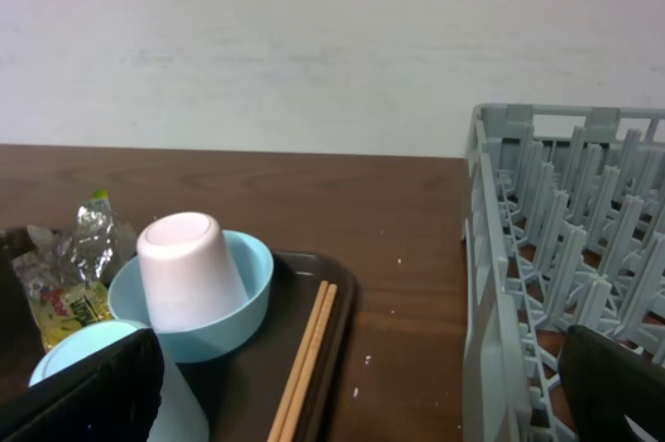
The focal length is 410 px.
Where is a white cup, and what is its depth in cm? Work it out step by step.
Location: (191, 275)
Edges: (167, 216), (204, 325)
Apparent size = √((204 - 167)² + (325 - 216)²) = 115 px
True size ≈ 8.3 cm
Depth = focal length · true size / apparent size = 410 · 8.3 / 115 = 29.6 cm
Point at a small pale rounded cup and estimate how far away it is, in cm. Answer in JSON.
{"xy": [182, 408], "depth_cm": 22.6}
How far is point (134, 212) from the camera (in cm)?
49.7
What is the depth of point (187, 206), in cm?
50.6
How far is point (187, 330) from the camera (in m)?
0.27
